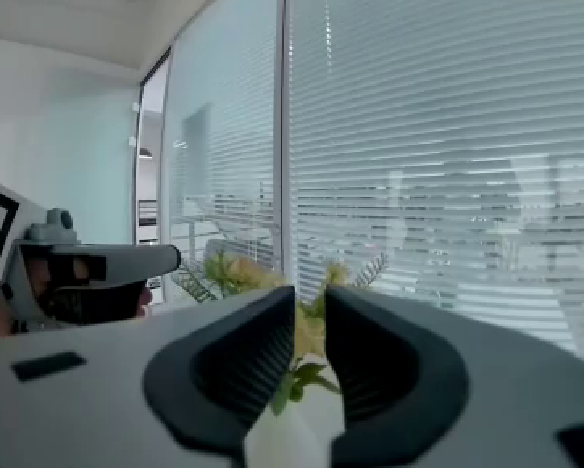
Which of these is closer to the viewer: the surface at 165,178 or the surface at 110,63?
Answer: surface at 165,178
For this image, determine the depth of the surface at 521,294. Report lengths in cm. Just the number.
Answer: 36.0
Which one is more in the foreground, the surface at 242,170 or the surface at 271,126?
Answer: surface at 271,126
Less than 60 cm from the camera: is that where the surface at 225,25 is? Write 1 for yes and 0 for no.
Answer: 0
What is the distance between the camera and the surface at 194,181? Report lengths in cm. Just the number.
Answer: 113.1
